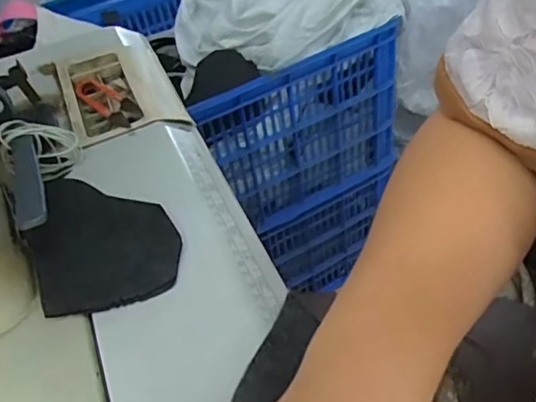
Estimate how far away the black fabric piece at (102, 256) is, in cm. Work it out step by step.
Endpoints: (24, 239), (182, 239)
True span ≈ 11.3 cm
Span in pixels = 182 - 24 = 158 px
Focal length ≈ 550 px
Distance = focal length × true span / span in pixels = 550 × 11.3 / 158 = 39.3 cm
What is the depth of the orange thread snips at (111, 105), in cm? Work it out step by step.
Endpoints: (78, 79), (136, 121)
True span ≈ 6.9 cm
Span in pixels = √((136 - 78)² + (121 - 79)²) = 72 px
Distance = focal length × true span / span in pixels = 550 × 6.9 / 72 = 52.7 cm
